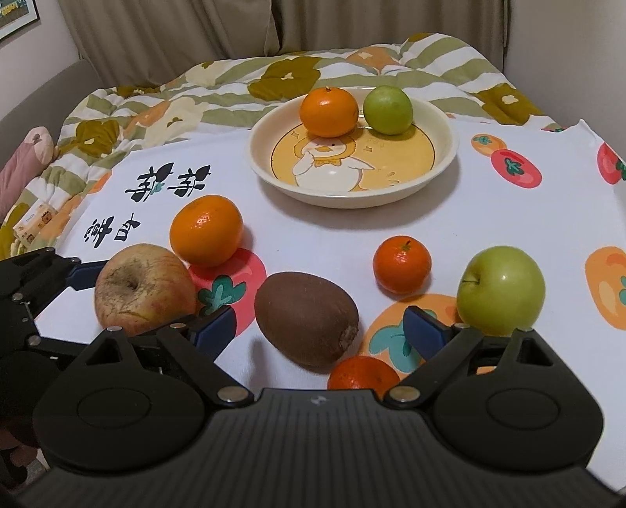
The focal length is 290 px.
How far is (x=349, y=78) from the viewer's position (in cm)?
72.5

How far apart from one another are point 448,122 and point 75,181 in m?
1.055

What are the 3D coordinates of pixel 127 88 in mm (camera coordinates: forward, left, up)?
(1123, 989, 804)

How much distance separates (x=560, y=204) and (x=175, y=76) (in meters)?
1.657

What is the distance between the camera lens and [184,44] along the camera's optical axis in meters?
1.051

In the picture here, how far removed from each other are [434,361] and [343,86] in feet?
2.631

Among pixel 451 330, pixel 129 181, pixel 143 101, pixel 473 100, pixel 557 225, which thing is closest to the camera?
pixel 451 330

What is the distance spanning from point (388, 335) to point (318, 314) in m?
0.052

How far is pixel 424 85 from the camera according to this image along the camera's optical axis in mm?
674

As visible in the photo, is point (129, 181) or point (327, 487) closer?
point (327, 487)

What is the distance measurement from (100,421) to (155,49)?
167.2 cm

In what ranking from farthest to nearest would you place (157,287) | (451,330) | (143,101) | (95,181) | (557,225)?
(143,101), (95,181), (557,225), (157,287), (451,330)

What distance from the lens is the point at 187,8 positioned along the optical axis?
0.892 meters

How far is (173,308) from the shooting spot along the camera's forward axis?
0.150m

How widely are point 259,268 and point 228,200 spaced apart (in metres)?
0.056

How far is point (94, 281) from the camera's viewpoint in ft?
0.521

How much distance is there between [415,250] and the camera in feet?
0.557

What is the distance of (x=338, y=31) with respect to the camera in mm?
1044

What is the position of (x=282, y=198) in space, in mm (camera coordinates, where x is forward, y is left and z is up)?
(257, 31, 39)

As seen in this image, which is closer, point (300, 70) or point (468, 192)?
point (468, 192)

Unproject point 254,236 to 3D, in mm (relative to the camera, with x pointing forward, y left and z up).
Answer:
(234, 51, 5)

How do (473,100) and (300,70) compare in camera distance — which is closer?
(473,100)

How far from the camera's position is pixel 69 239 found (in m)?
0.277
